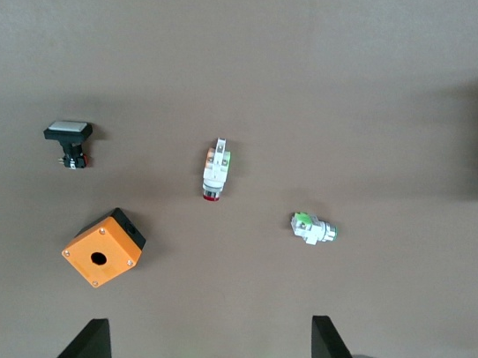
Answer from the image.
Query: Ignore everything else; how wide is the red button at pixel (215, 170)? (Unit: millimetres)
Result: Somewhere near 30 millimetres.
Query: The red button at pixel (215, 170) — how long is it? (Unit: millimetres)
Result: I'd guess 83 millimetres.
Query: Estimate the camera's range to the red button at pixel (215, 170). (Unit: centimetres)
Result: Maybe 44.6 centimetres.
